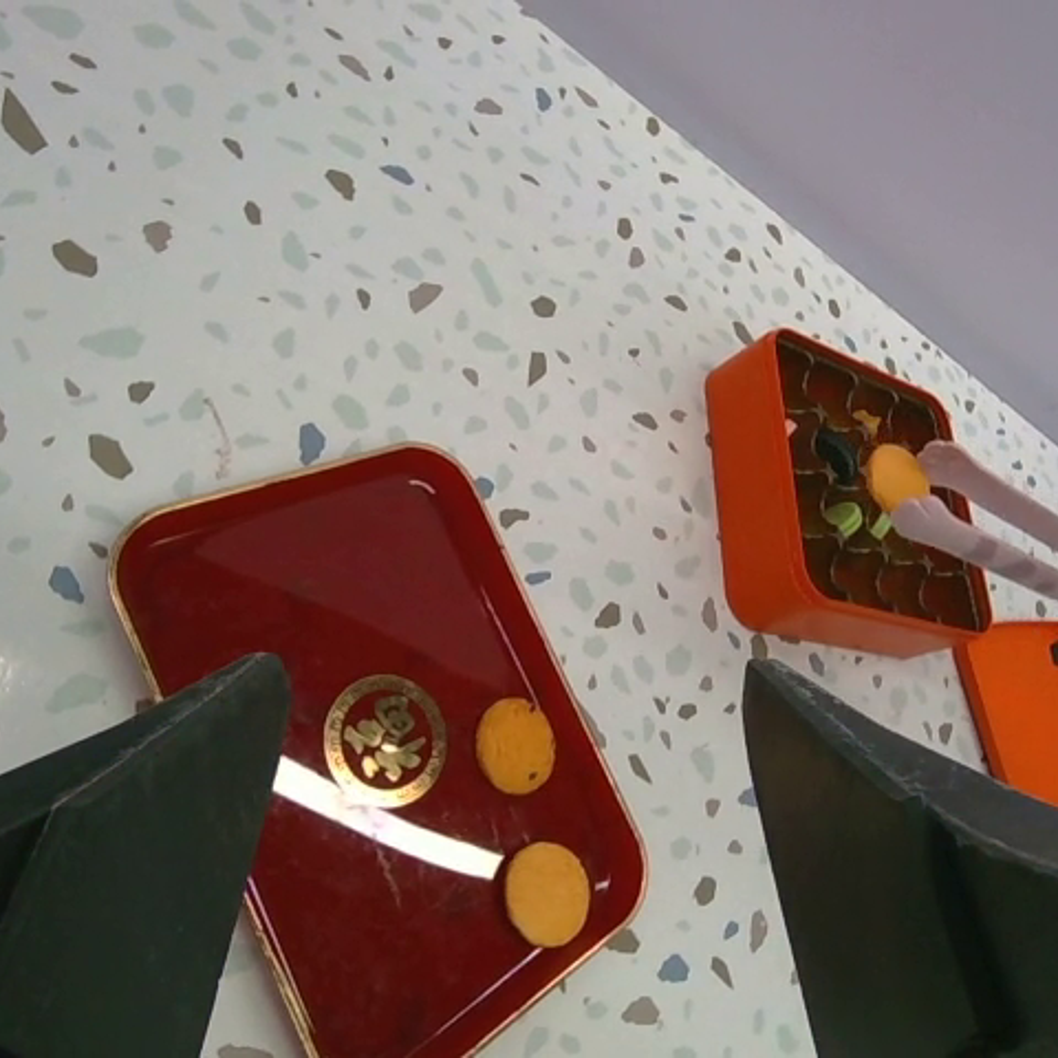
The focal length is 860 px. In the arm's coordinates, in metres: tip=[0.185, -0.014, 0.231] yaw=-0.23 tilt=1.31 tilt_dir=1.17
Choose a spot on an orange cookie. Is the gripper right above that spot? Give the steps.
Orange cookie: pixel (543, 887)
Spot straight below the gripper: (219, 809)
Error right in the image: about 0.137 m
Error up in the image: about -0.025 m
Image right, in the arm's axes = (cos(yaw), sin(yaw)) = (cos(-0.23), sin(-0.23)) = (0.974, -0.228)
Image up, in the arm's axes = (-sin(yaw), cos(yaw)) = (0.228, 0.974)
Move = error right * image right + error up * image up = 0.137 * (0.974, -0.228) + (-0.025) * (0.228, 0.974) = (0.128, -0.056) m
Goal = tip + move = (0.185, -0.014) + (0.128, -0.056) = (0.313, -0.070) m
Length of the move = sqrt(0.128^2 + (-0.056)^2) = 0.140 m
Lined up (within 0.02 m)? 0.140 >= 0.02, so no
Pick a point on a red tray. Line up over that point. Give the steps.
Red tray: pixel (362, 571)
Spot straight below the gripper: (219, 809)
Error right in the image: about 0.046 m
Error up in the image: about 0.105 m
Image right, in the arm's axes = (cos(yaw), sin(yaw)) = (cos(-0.23), sin(-0.23)) = (0.974, -0.228)
Image up, in the arm's axes = (-sin(yaw), cos(yaw)) = (0.228, 0.974)
Move = error right * image right + error up * image up = 0.046 * (0.974, -0.228) + 0.105 * (0.228, 0.974) = (0.069, 0.092) m
Goal = tip + move = (0.185, -0.014) + (0.069, 0.092) = (0.254, 0.078) m
Length of the move = sqrt(0.069^2 + 0.092^2) = 0.115 m
Already lined up (within 0.02 m)? 0.115 >= 0.02, so no
